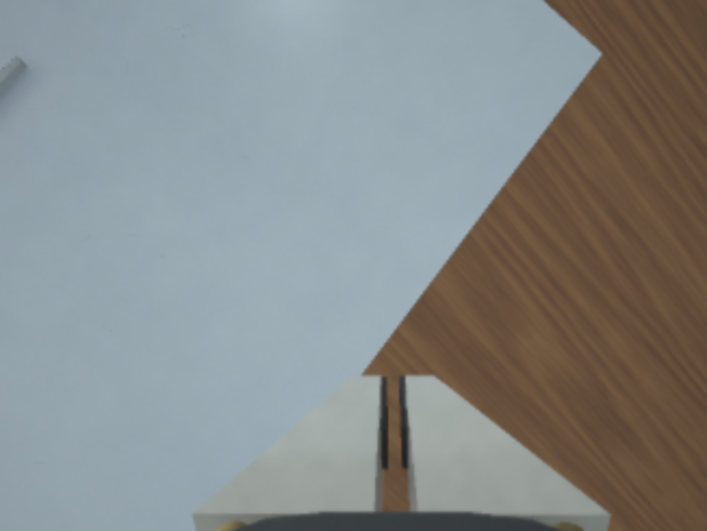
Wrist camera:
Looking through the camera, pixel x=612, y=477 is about 24.3 cm away.
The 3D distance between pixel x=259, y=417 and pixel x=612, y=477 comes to 17.9 cm.
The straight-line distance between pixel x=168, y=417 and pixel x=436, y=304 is 13.4 cm.
